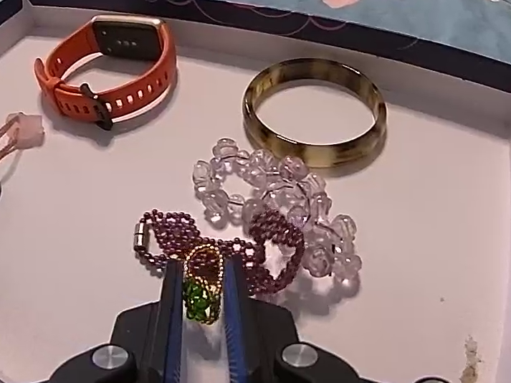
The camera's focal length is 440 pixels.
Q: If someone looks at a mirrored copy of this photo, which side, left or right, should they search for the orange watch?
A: Right
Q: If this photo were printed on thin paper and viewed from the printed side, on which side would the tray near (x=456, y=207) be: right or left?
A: Right
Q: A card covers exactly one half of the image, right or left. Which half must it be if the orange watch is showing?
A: Right
